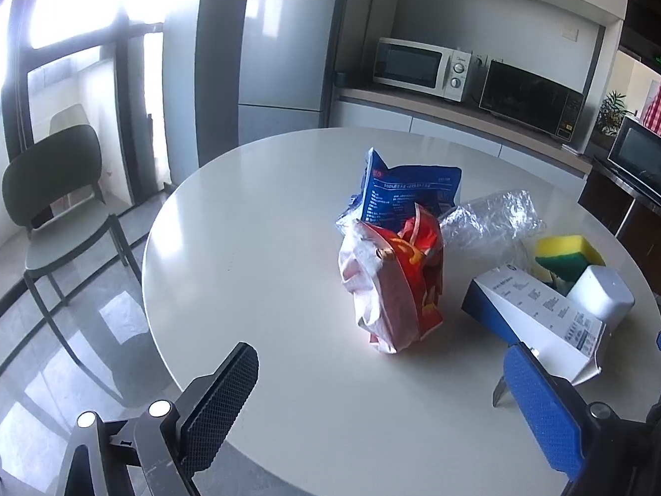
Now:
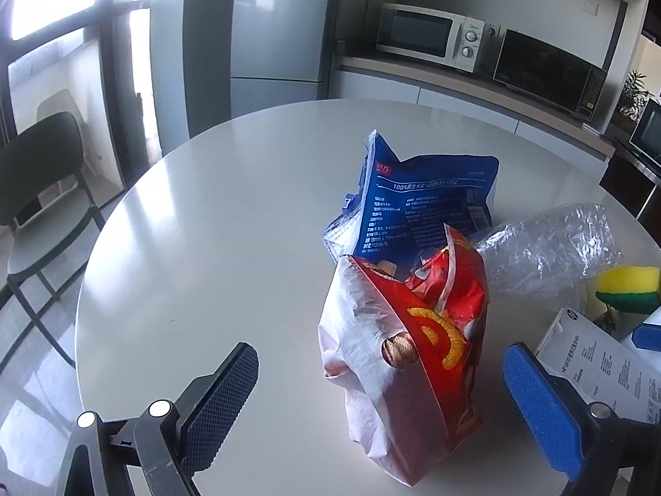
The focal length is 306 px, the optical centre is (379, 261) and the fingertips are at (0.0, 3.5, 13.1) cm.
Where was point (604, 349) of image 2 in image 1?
[534, 287]
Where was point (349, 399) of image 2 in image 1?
[351, 296]
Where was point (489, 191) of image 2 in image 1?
[455, 193]
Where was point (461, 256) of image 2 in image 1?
[424, 218]
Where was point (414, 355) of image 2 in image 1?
[393, 256]
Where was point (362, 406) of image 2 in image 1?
[364, 296]
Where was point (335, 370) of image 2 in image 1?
[348, 275]
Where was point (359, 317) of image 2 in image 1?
[363, 241]
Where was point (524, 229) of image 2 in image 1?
[471, 208]
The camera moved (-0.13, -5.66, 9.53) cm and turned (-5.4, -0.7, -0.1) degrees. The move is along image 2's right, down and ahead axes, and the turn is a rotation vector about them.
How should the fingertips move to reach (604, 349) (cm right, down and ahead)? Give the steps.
Match in image 1: (534, 287)
Lens distortion: too large to triangulate
Estimated depth ≈ 14.9 cm
Right of the camera ≈ 14.1 cm
Down from the camera ≈ 5.5 cm
From the fingertips = (right, down, depth) - fingertips = (14.1, 5.5, 14.9) - (0.0, 3.5, 13.1) = (14.1, 2.0, 1.8) cm
Is that point where the fingertips would close? no
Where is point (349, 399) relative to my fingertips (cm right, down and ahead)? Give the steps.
Match in image 1: (351, 296)
Lens distortion: too large to triangulate
Estimated depth ≈ 11.8 cm
Right of the camera ≈ -1.3 cm
Down from the camera ≈ 5.7 cm
From the fingertips = (right, down, depth) - fingertips = (-1.3, 5.7, 11.8) - (0.0, 3.5, 13.1) = (-1.3, 2.2, -1.3) cm
Is that point where the fingertips would close? no
